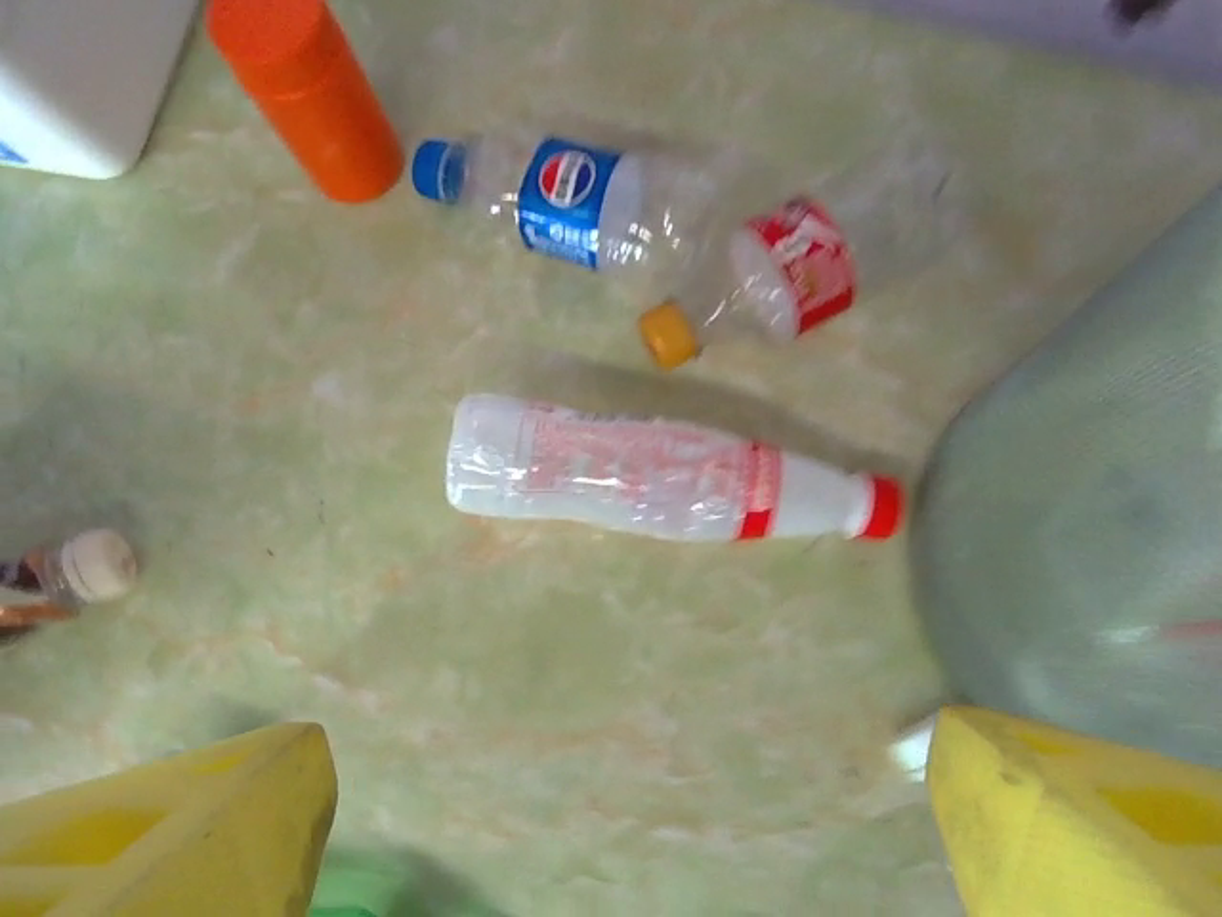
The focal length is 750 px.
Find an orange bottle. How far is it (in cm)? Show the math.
Position in the image: (306, 86)
Endpoints: (264, 117), (356, 59)
Apparent size = √((356 − 264)² + (117 − 59)²) = 109 px
True size ≈ 5.0 cm
Depth = focal length × true size / apparent size = 750 × 5.0 / 109 = 34.4 cm
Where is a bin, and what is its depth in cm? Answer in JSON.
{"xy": [1089, 516], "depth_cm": 21.4}
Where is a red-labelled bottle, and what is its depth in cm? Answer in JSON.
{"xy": [764, 285], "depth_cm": 33.5}
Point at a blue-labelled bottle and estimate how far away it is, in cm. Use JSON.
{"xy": [573, 201], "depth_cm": 34.4}
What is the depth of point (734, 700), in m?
0.348
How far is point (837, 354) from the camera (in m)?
0.383
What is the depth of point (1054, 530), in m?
0.232
